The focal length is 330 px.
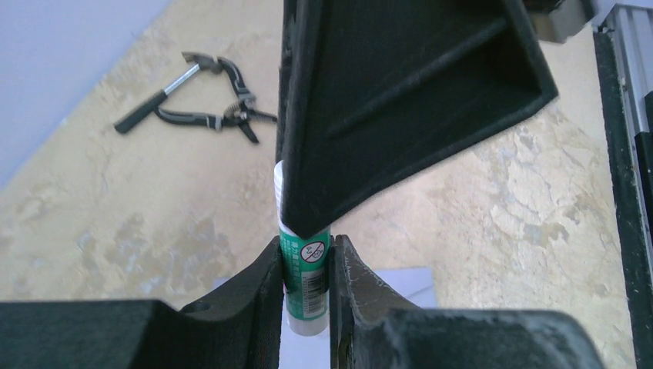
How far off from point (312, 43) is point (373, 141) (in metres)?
0.028

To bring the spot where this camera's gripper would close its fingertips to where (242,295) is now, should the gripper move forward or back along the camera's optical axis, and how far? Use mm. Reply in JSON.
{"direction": "back", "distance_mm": 64}

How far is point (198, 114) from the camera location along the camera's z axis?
435 mm

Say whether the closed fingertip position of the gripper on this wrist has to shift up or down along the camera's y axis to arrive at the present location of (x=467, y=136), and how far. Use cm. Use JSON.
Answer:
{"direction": "up", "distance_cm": 3.7}

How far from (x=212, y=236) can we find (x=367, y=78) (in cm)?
32.6

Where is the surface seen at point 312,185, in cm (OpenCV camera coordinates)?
(-0.5, 0.0, 9.0)

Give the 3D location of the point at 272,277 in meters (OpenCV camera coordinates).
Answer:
(-0.018, 0.028, 0.103)

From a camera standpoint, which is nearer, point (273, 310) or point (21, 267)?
point (273, 310)

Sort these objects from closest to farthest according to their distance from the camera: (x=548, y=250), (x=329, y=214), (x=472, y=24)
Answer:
(x=472, y=24), (x=329, y=214), (x=548, y=250)

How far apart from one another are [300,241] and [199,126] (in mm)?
375

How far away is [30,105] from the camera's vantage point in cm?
41.5

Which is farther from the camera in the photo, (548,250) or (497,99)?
(548,250)

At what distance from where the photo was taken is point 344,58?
0.244 feet

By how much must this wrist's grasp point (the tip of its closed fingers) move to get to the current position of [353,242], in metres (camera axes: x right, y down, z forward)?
(0.032, 0.035, 0.206)

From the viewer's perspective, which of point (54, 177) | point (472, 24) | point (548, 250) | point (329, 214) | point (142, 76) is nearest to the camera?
point (472, 24)

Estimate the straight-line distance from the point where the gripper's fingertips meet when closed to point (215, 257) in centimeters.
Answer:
23.7

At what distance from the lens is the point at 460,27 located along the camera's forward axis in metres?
0.074

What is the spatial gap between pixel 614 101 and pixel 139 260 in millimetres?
632

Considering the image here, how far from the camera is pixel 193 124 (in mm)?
437

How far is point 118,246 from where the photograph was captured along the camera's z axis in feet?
1.177

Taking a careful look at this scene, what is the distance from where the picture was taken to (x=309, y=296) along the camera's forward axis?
5.51 inches

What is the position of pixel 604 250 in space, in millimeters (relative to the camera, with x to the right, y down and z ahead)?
(286, 67, 343)

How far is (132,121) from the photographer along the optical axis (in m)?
0.439

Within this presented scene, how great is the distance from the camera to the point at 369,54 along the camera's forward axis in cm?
7.5

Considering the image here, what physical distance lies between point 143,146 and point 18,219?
156 millimetres

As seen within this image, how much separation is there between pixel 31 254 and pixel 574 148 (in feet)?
2.114

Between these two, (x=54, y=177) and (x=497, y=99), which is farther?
(x=54, y=177)
